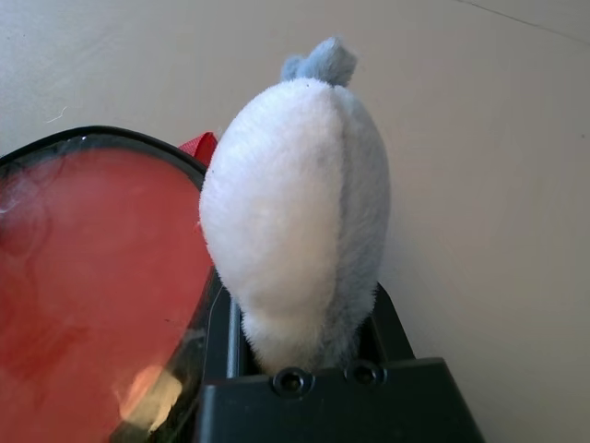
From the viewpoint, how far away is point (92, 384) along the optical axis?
0.152 meters

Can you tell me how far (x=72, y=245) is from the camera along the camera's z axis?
17.5 centimetres

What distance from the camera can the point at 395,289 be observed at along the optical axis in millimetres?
177

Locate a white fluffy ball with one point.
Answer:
[295, 209]

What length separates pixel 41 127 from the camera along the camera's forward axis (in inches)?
9.36

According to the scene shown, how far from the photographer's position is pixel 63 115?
0.243 m

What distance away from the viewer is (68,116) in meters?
0.243
